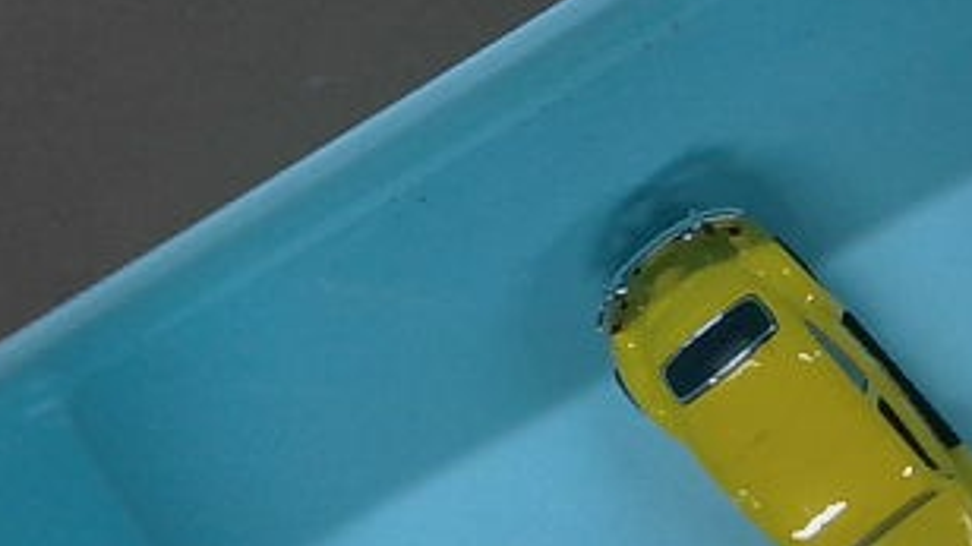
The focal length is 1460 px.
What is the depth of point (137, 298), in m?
0.242
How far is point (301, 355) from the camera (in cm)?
33.0
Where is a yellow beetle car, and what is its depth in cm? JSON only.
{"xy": [743, 355], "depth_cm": 28.5}
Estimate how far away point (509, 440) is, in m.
0.329
